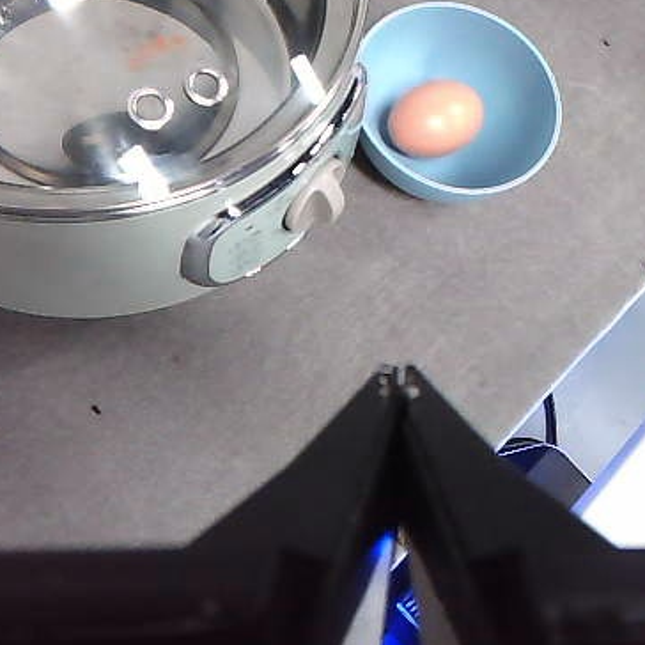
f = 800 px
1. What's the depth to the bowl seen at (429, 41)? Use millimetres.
470 millimetres
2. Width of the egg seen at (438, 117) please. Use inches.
2.2 inches
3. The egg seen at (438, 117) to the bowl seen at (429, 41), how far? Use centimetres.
5.1 centimetres
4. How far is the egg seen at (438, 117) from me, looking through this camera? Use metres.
0.450 metres
